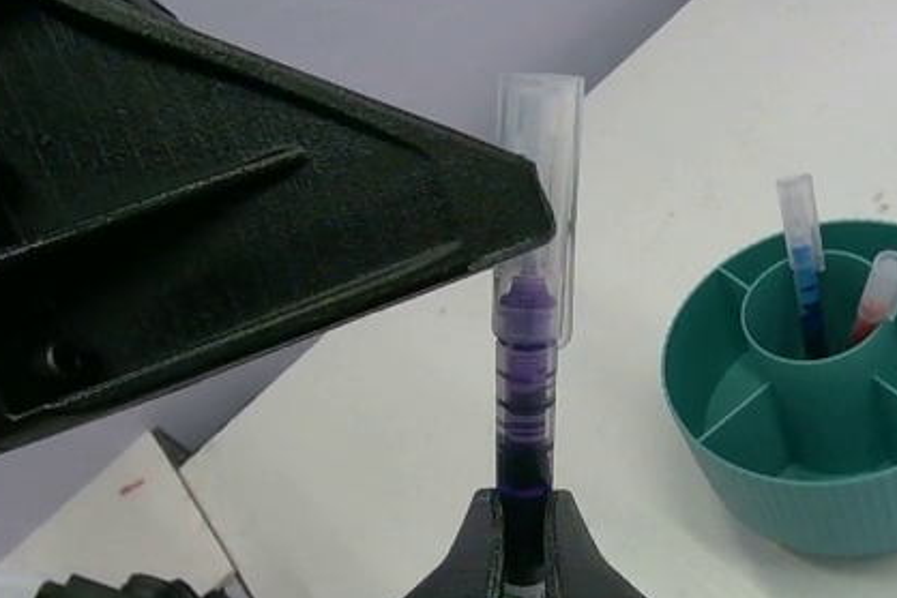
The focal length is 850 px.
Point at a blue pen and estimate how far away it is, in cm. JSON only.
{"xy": [792, 189], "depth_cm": 35.5}
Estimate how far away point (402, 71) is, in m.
0.67
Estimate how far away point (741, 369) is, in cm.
45.7
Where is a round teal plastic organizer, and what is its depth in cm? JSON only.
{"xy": [855, 451], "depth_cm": 39.0}
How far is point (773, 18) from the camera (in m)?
0.69
